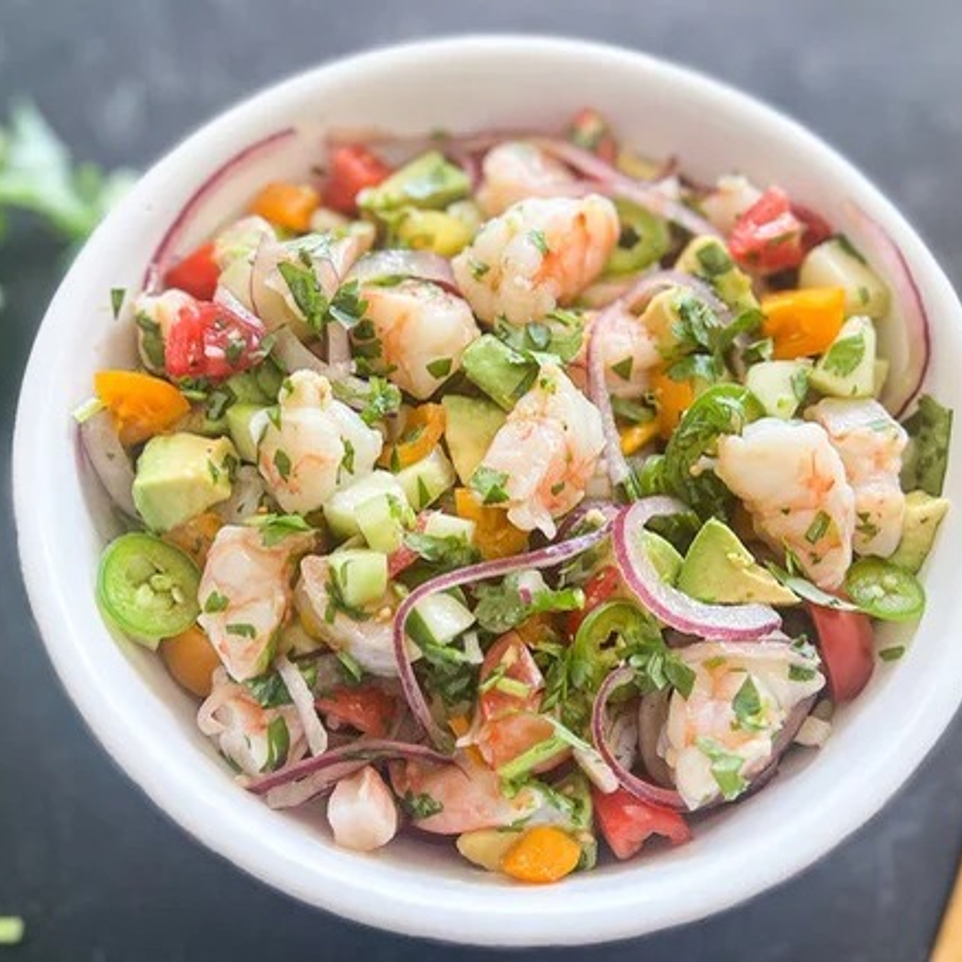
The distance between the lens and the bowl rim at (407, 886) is 49.5cm.
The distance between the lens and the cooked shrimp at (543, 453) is 49.1cm.
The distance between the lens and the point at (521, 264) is 51.6cm.
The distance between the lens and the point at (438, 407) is 51.4cm.
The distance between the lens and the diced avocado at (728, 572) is 49.5cm.
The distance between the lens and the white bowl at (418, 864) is 50.8cm.
